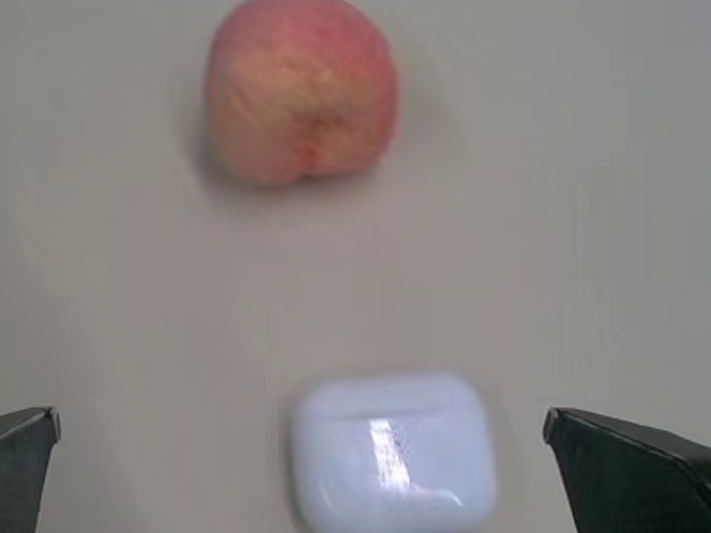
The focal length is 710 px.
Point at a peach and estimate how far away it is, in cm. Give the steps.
Location: (298, 72)
Opposite edges: (205, 87), (395, 87)
Size in the image = 395 - 205 = 190 px
True size: about 5.7 cm
Depth = focal length * true size / size in the image = 710 * 5.7 / 190 = 21.3 cm
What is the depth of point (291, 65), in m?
0.202
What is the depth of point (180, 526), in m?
0.198
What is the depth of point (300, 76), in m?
0.203
